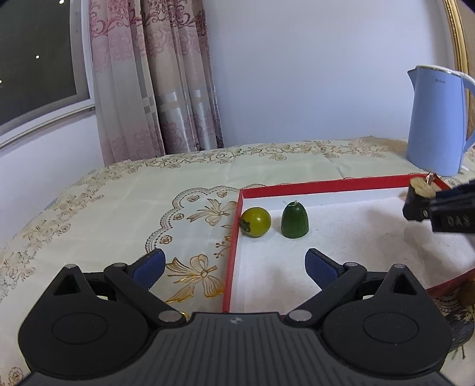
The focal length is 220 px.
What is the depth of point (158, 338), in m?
0.05
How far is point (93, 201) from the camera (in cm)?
41.4
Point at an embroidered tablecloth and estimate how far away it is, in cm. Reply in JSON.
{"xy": [119, 202], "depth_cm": 39.5}
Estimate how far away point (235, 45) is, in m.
1.03
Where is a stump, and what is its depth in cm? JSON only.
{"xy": [422, 190], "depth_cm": 16.7}
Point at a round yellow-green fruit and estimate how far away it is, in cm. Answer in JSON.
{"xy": [256, 222], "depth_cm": 24.5}
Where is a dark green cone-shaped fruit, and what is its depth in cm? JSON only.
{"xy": [294, 220], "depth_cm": 23.6}
